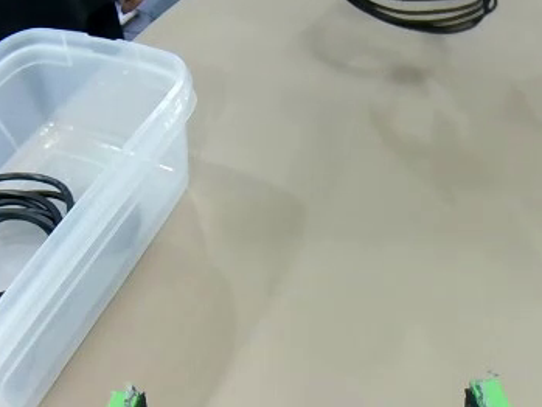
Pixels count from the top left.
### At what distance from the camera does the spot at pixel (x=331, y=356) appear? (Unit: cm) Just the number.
37.3

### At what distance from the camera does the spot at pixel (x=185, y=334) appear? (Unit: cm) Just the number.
39.0

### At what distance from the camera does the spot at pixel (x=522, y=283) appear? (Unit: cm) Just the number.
39.9

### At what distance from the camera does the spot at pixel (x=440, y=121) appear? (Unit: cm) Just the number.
51.4

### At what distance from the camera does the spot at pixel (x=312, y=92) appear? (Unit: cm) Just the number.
54.8

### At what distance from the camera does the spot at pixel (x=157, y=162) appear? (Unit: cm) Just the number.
39.0

